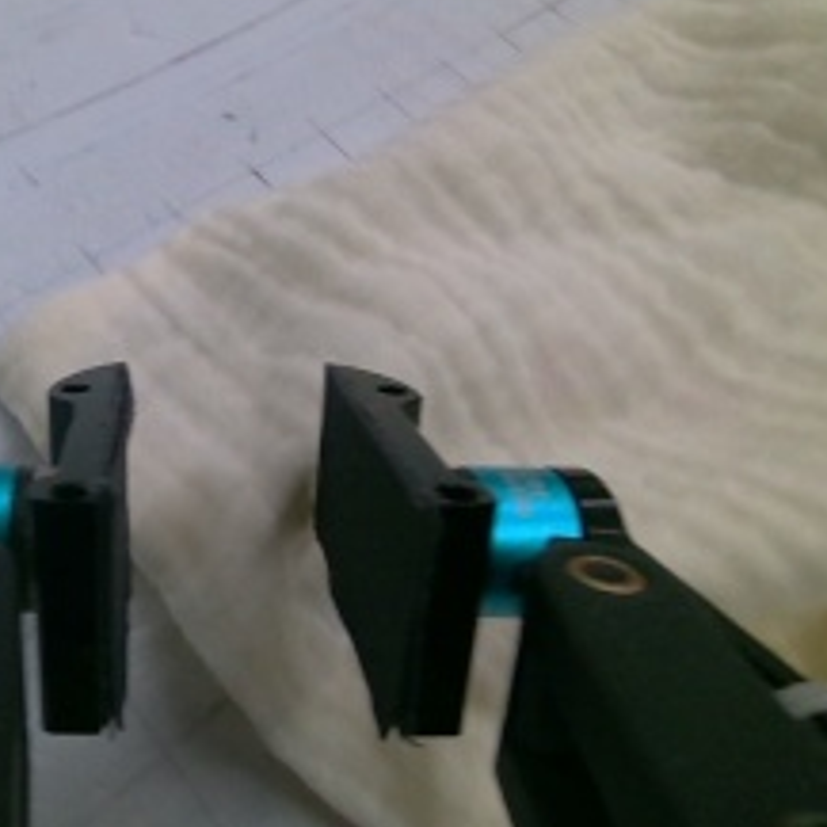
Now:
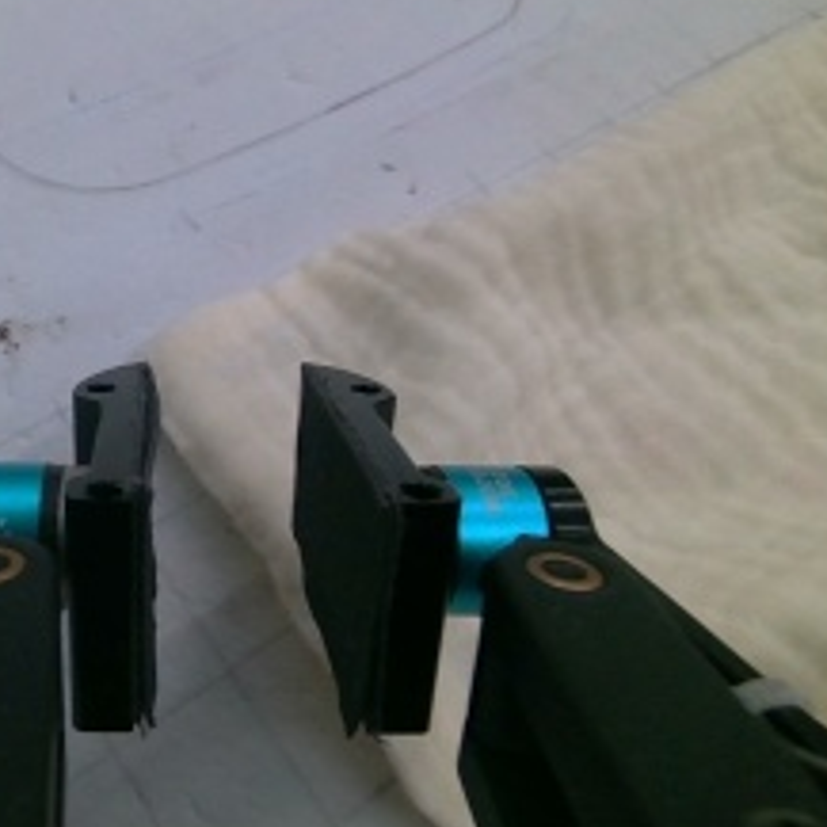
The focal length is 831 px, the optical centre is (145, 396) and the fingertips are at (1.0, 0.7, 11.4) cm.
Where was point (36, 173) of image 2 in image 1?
out of view
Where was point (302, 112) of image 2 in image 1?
[144, 66]
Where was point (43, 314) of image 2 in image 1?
out of view
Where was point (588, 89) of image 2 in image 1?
[426, 34]
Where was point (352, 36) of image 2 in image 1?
out of view
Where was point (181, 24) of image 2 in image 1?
out of view
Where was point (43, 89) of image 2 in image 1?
out of view
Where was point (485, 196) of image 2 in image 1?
[331, 141]
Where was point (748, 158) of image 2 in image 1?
[613, 88]
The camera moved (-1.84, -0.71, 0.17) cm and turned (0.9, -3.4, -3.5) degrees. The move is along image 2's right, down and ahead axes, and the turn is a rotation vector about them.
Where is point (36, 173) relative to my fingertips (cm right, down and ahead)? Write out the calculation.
Match in image 1: out of view, so can't triangulate
Estimated depth ≈ 15.9 cm
Right of the camera = (x - centre x) × depth / focal length = (36 - 145) × 15.9 / 831 = -2.1 cm
Down from the camera = (y - centre y) × depth / focal length = (173 - 396) × 15.9 / 831 = -4.3 cm
Offset = (right, down, depth) - fingertips = (-2.1, -4.3, 15.9) - (1.0, 0.7, 11.4) = (-3.1, -5.0, 4.5) cm
Would the fingertips close on that exact spot? no
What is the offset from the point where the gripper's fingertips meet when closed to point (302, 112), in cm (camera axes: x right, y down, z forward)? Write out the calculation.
Match in image 1: (144, 66)
Lens distortion: small
Without the rotation = (144, 66) rotated by (-0.9, 3.4, 3.5) degrees = (213, 82)
Disparity in x = 213 - 302 = -89 px
Pixels from centre = 213 - 145 = 68 px
Depth = (focal length × move right - pixels from centre × move ahead) / disparity = (831 × (-1.84) - 68 × 0.17) / (-89) = (-1529.04 - 11.56) / (-89) = -1540.6 / (-89) = 17.3 cm
Right of the camera = (x - centre x) × depth / focal length = (302 - 145) × 17.3 / 831 = 3.3 cm
Down from the camera = (y - centre y) × depth / focal length = (112 - 396) × 17.3 / 831 = -5.9 cm
Offset = (right, down, depth) - fingertips = (3.3, -5.9, 17.3) - (1.0, 0.7, 11.4) = (2.3, -6.6, 5.9) cm
Would the fingertips close on that exact spot? no
